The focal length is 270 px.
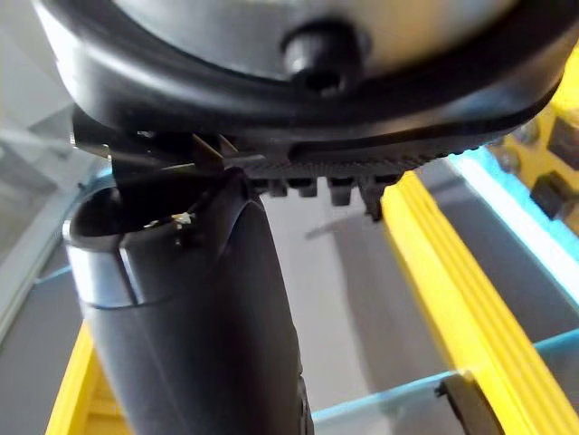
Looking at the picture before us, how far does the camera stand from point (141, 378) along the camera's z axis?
65mm

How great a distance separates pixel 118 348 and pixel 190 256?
29 mm

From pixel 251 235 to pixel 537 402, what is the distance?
1.073 ft

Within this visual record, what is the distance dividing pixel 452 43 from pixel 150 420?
105 mm

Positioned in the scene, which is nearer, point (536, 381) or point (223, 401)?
point (223, 401)

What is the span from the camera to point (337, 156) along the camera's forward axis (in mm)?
75

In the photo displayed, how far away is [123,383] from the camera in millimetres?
67

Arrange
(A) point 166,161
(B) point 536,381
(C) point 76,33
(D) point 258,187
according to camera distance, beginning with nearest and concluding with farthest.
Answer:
1. (C) point 76,33
2. (A) point 166,161
3. (D) point 258,187
4. (B) point 536,381

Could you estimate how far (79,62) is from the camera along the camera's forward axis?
0.048 meters

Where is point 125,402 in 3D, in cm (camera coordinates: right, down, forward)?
(-4.3, 4.6, 7.0)

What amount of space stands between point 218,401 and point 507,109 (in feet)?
0.307

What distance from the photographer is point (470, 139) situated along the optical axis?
0.208ft

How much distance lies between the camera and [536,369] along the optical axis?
256 mm

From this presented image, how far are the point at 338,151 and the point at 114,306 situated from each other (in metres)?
0.064

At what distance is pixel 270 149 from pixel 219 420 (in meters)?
0.072

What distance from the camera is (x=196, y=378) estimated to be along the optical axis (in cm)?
6.6

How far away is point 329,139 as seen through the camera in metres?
0.062

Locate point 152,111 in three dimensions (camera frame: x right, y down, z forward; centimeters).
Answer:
(-2.8, -2.2, 5.4)

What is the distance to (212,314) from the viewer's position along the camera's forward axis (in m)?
0.065

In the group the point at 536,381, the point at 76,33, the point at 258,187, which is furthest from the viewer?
the point at 536,381

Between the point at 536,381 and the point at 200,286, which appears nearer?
the point at 200,286

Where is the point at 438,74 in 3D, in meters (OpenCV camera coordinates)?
(0.026, -0.027, 0.050)

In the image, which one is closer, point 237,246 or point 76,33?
point 76,33
